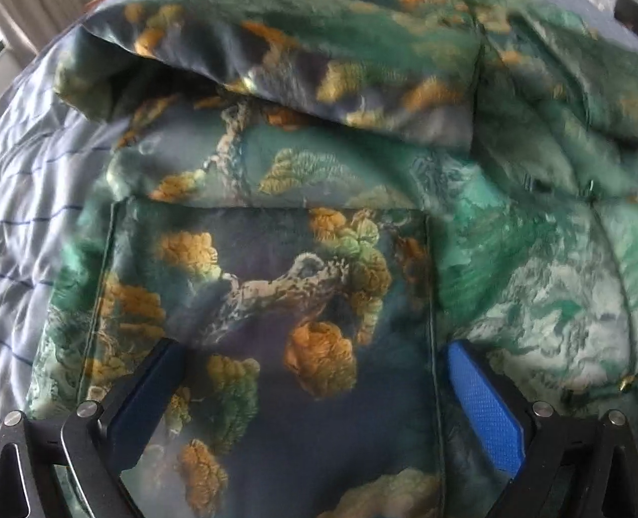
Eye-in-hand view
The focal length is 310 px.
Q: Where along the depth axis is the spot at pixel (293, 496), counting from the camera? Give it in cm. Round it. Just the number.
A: 7
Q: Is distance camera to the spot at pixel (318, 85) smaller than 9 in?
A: yes
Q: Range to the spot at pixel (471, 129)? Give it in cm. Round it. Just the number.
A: 11
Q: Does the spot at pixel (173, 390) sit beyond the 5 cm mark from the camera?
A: yes
